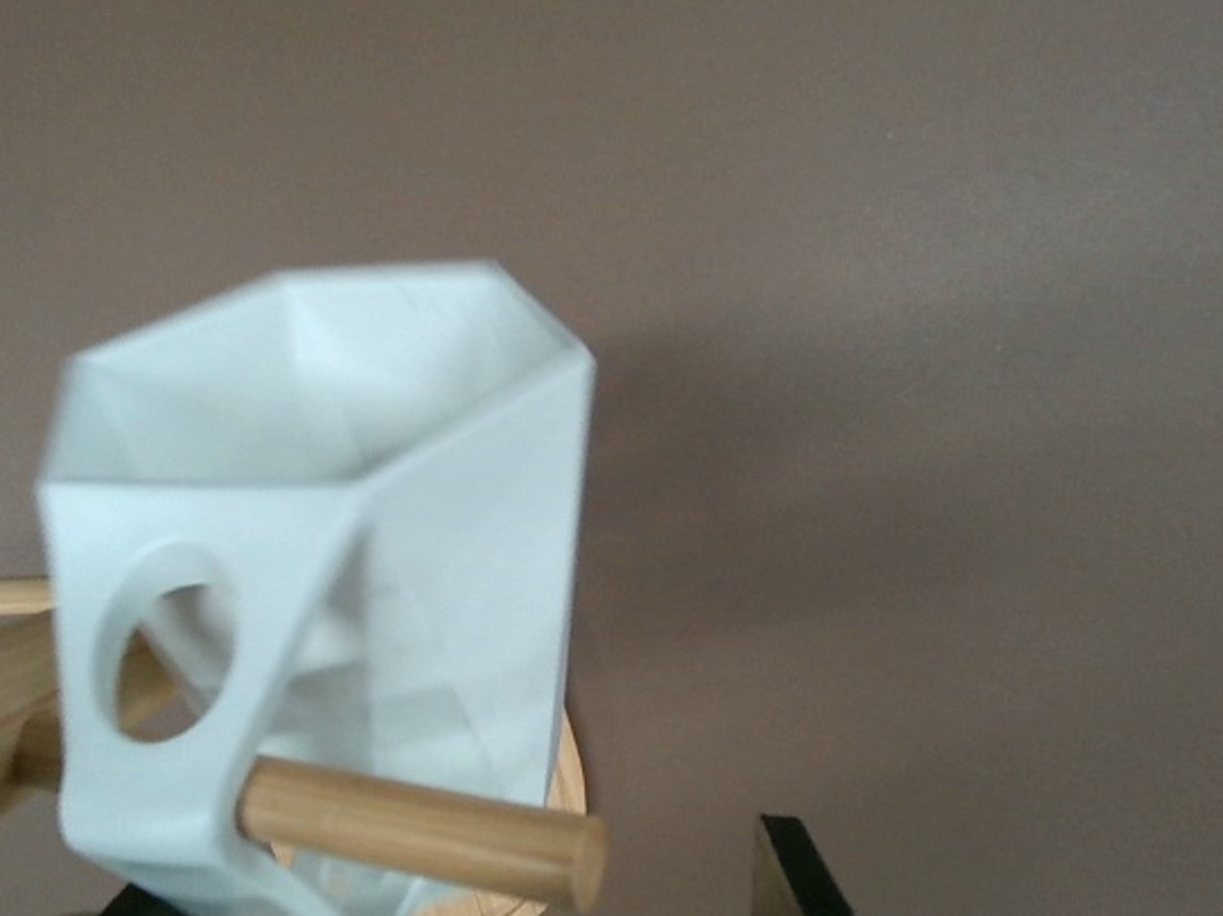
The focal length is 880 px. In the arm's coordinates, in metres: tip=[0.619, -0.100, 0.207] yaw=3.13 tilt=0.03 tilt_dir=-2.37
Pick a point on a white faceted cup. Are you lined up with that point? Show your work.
White faceted cup: pixel (353, 574)
Where the gripper would land: (516, 652)
Gap right in the image ≈ -0.014 m
Gap up in the image ≈ 0.061 m
Image right, in the arm's axes = (cos(yaw), sin(yaw)) = (cos(3.13), sin(3.13)) = (-1.000, 0.012)
Image up, in the arm's axes = (-sin(yaw), cos(yaw)) = (-0.012, -1.000)
Move = gap right × image right + gap up × image up = -0.014 × (-1.000, 0.012) + 0.061 × (-0.012, -1.000) = (0.013, -0.061) m
Target = tip + move = (0.619, -0.100) + (0.013, -0.061) = (0.632, -0.161) m
Length of the move = √(0.013² + (-0.061)²) = 0.062 m
Lined up (within 0.02 m)? 0.062 ≥ 0.02, so no
